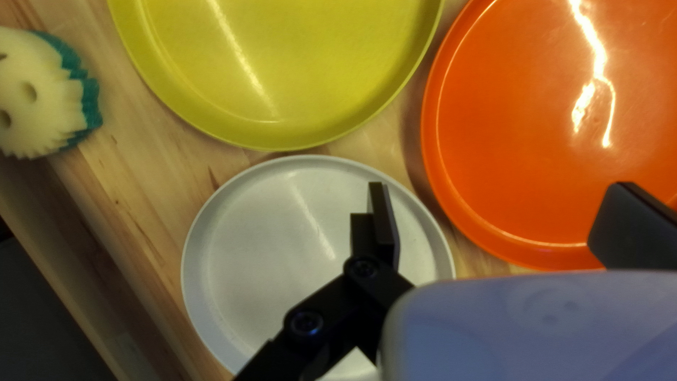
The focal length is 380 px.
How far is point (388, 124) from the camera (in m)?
0.32
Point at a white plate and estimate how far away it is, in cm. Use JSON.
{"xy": [266, 249], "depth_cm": 35.6}
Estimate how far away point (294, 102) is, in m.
0.31
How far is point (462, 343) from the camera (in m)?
0.07
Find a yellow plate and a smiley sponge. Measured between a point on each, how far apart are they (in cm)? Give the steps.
Yellow plate: pixel (276, 72), depth ≈ 30.8 cm
Smiley sponge: pixel (50, 116), depth ≈ 29.8 cm
Difference in the image plane ≈ 18.1 cm
Depth difference = 30.8 - 29.8 = 1.0 cm
Distance = √(difference in the image plane² + depth difference²) = √(18.1² + 1.0²) = 18.1 cm
